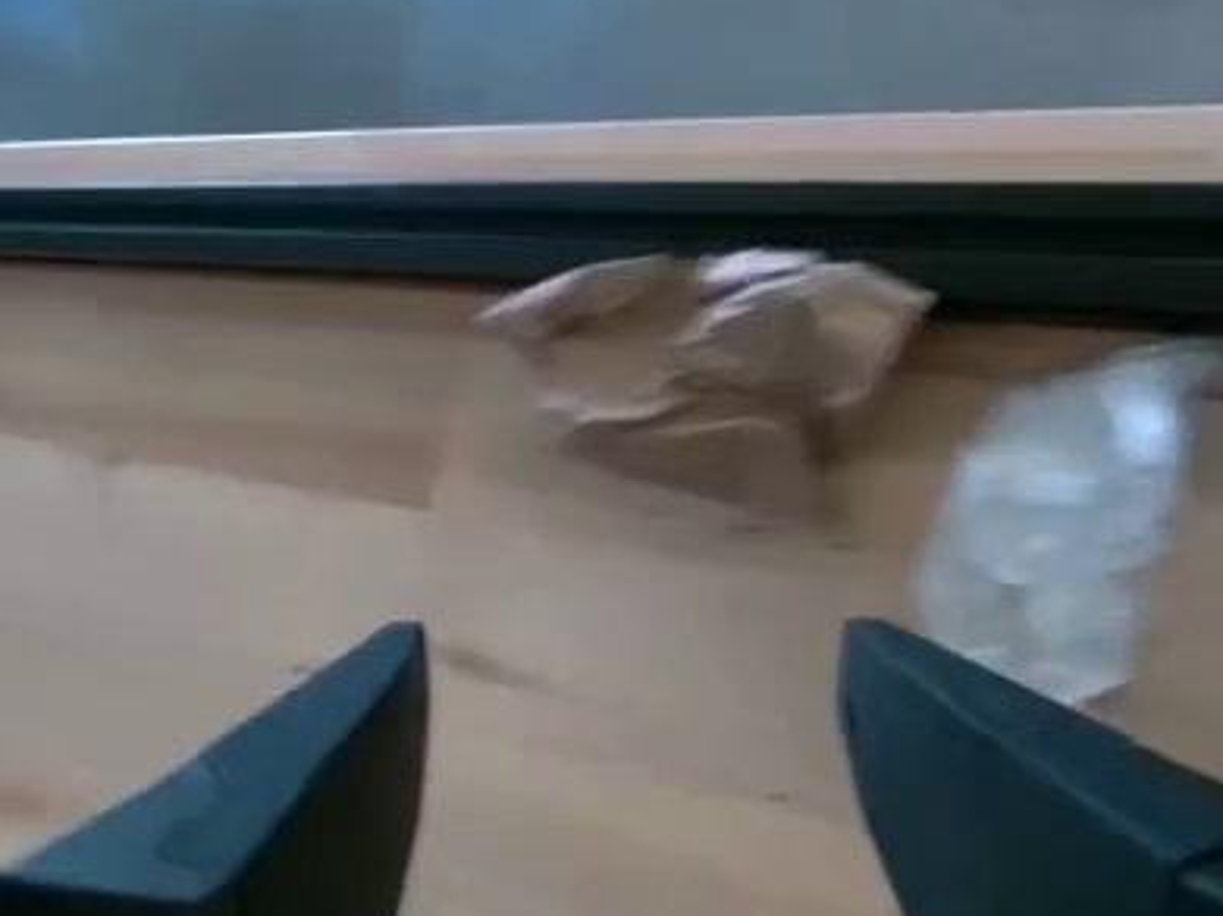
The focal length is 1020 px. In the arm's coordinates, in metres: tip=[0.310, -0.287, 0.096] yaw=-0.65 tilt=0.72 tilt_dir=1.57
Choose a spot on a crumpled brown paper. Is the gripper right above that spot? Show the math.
Crumpled brown paper: pixel (716, 356)
Going straight down, the gripper lands at: (849, 682)
Offset right in the image ≈ -0.017 m
Offset up in the image ≈ 0.061 m
Image right, in the arm's axes = (cos(yaw), sin(yaw)) = (cos(-0.65), sin(-0.65)) = (0.796, -0.605)
Image up, in the arm's axes = (-sin(yaw), cos(yaw)) = (0.605, 0.796)
Move = offset right * image right + offset up * image up = -0.017 * (0.796, -0.605) + 0.061 * (0.605, 0.796) = (0.023, 0.059) m
Goal = tip + move = (0.310, -0.287) + (0.023, 0.059) = (0.333, -0.228) m
Distance to move = sqrt(0.023^2 + 0.059^2) = 0.063 m
Lined up (within 0.02 m)? 0.063 >= 0.02, so no
